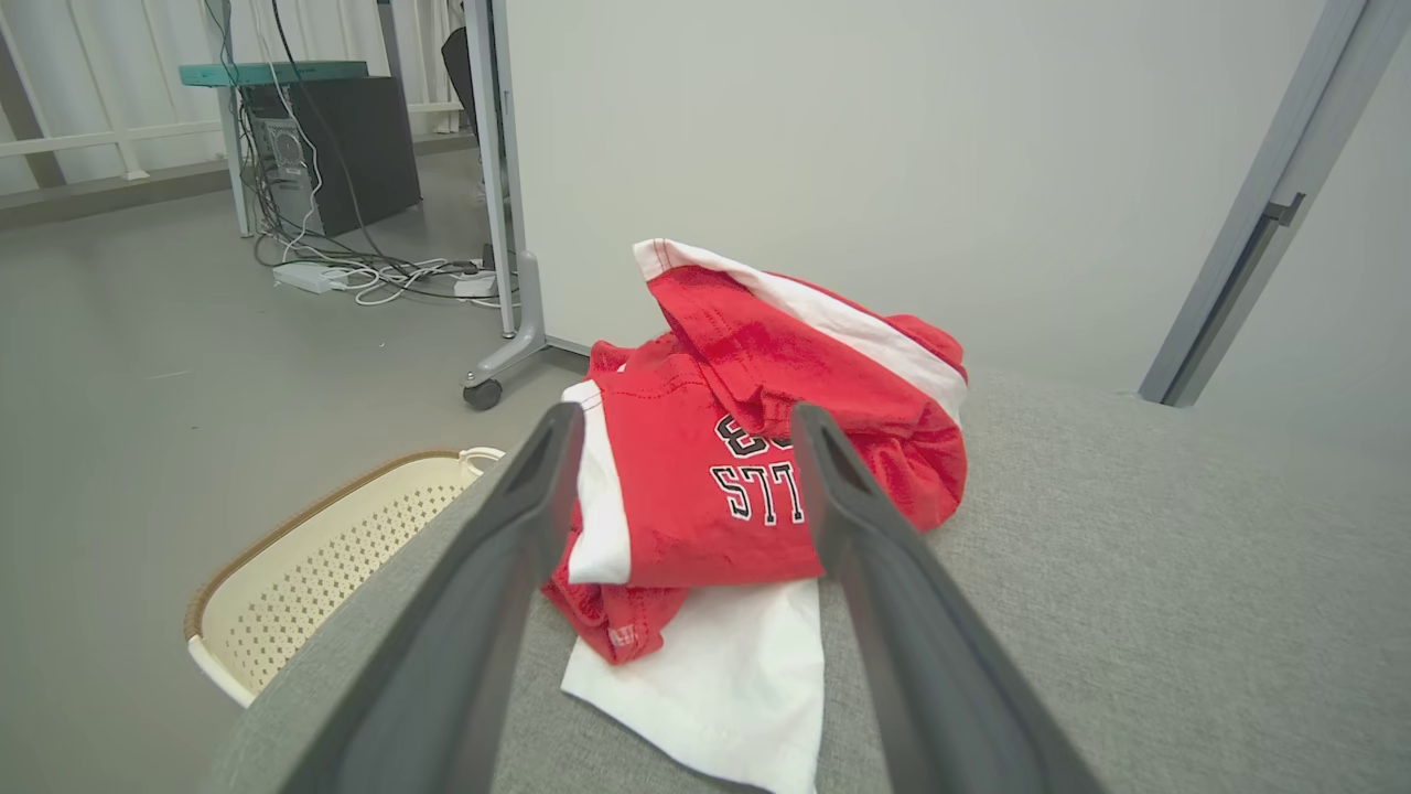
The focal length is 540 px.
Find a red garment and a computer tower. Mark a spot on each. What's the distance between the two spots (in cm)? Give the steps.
Red garment: pixel (692, 514), depth: about 19.8 cm
Computer tower: pixel (359, 103), depth: about 177.5 cm
Gap in the image plane: about 152.7 cm
Depth gap = 177.5 - 19.8 = 157.7 cm
Straight-line distance = sqrt(gap in the image plane^2 + depth gap^2) = sqrt(152.7^2 + 157.7^2) = 219.5 cm
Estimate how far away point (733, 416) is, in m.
0.241
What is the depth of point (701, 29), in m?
0.702
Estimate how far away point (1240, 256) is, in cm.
57.0
